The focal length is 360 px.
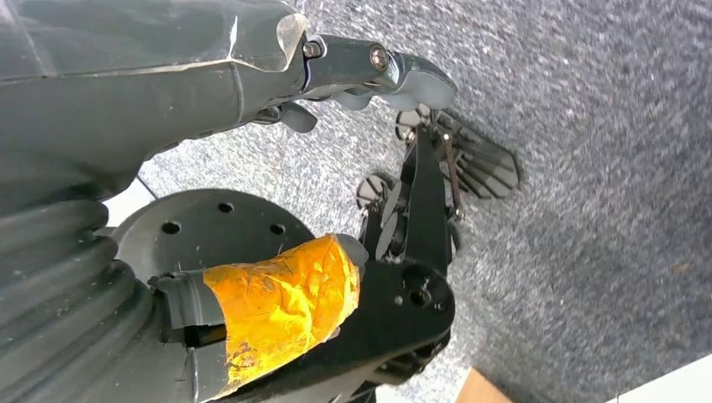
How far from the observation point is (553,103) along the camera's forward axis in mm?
573

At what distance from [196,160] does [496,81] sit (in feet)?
3.121

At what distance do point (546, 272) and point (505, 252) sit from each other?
79 mm

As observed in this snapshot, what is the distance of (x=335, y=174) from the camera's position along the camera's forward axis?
90.1 cm

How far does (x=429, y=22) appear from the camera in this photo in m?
0.642

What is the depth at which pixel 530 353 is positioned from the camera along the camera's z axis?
0.771m

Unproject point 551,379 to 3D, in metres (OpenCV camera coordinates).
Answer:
(0.414, 0.375, 0.766)

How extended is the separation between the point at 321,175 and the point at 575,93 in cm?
57.5

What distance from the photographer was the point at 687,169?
0.511 m

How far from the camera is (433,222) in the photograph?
0.415 metres

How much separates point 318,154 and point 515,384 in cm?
71.4

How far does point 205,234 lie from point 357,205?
0.682m

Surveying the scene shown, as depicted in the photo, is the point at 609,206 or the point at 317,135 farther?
the point at 317,135

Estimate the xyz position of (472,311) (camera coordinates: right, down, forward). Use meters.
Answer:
(0.259, 0.241, 0.816)

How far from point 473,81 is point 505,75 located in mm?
54

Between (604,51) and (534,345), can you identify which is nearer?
(604,51)

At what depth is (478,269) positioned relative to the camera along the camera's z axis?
764 mm

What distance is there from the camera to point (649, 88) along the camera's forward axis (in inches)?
19.84

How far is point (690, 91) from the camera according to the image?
19.06 inches

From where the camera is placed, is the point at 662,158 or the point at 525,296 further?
the point at 525,296

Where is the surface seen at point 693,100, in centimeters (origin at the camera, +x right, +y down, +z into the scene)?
(45.5, -14.2, 48.5)
